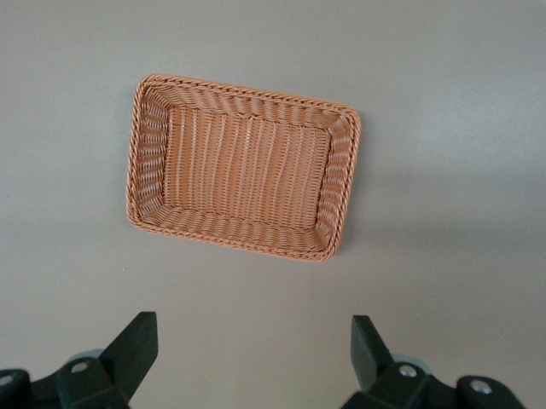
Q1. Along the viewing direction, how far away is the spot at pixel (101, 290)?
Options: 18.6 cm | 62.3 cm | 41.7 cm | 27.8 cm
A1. 62.3 cm

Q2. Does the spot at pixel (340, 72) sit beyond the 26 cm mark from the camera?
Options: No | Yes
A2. Yes

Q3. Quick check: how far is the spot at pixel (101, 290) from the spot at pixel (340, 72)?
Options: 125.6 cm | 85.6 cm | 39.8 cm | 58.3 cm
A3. 58.3 cm

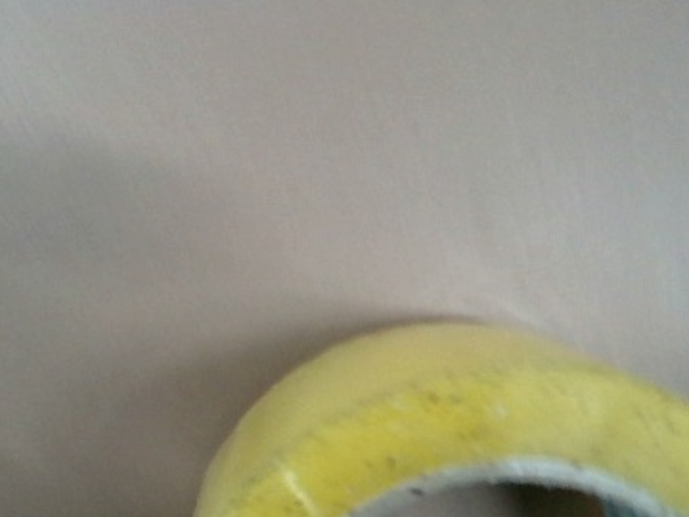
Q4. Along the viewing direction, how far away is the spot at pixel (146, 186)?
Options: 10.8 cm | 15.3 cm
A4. 15.3 cm

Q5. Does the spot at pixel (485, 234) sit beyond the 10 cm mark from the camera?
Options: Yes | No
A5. Yes

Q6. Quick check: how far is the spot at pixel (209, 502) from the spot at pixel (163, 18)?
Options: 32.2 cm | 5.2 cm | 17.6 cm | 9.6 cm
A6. 9.6 cm

